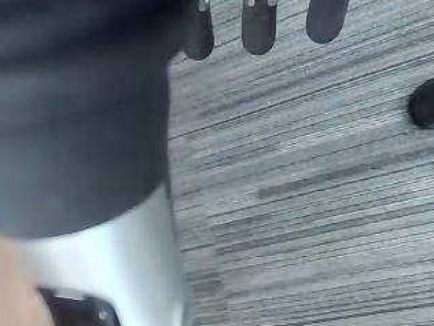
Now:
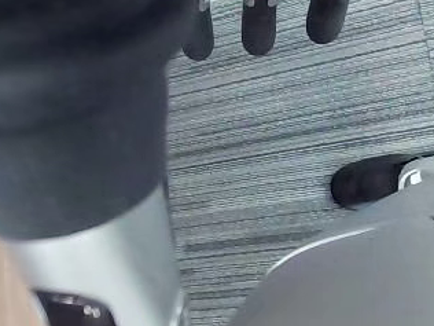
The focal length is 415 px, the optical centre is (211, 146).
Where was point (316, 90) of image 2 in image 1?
[379, 9]
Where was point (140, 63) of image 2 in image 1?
on the gripper
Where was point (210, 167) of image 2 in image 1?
[274, 109]
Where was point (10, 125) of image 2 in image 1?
on the gripper
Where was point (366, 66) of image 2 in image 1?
out of view
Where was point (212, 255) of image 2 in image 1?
[288, 197]
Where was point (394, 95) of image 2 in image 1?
out of view
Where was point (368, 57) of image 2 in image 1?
out of view
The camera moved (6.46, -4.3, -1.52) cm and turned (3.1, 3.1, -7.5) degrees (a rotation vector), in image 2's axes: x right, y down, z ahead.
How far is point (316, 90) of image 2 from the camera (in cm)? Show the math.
Same point in image 1: (379, 9)
Lens distortion: small
Corrected for the turn = (379, 9) rotated by (-3.1, -3.1, 7.5) degrees = (366, 57)
Shift in x = 366 - 316 = 50 px
Pixels from centre = 366 - 211 = 155 px
Depth = (focal length · move right - pixels from centre · move ahead) / shift = (415 · 6.46 - 155 · (-1.52)) / 50 = (2680.9 - (-235.6)) / 50 = 2916.5 / 50 = 58.3 cm
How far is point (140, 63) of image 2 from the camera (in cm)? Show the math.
Same point in image 1: it moves with the camera, so can't triangulate
Depth ≈ 5.9 cm
